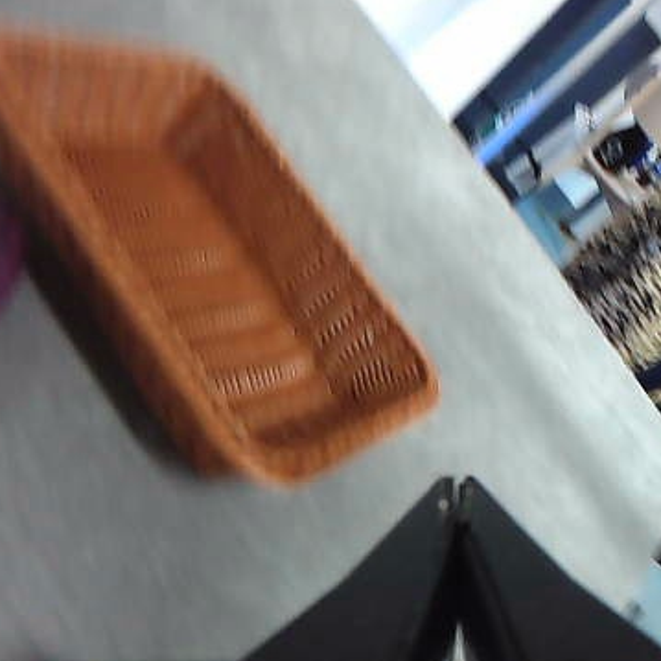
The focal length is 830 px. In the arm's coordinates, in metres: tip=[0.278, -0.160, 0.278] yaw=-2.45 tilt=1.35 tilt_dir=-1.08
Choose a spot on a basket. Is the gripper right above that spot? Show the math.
Basket: pixel (194, 253)
Spot straight below the gripper: below the picture
Gap right in the picture ≈ -0.007 m
Gap up in the picture ≈ 0.366 m
Picture right, in the arm's axes = (cos(yaw), sin(yaw)) = (cos(-2.45), sin(-2.45)) = (-0.770, -0.638)
Picture up, in the arm's axes = (-sin(yaw), cos(yaw)) = (0.638, -0.770)
Move = gap right × picture right + gap up × picture up = -0.007 × (-0.770, -0.638) + 0.366 × (0.638, -0.770) = (0.239, -0.277) m
New position = tip + move = (0.278, -0.160) + (0.239, -0.277) = (0.517, -0.437) m
Distance to move = √(0.239² + (-0.277)²) = 0.366 m
Lined up (within 0.02 m)? 0.366 ≥ 0.02, so no
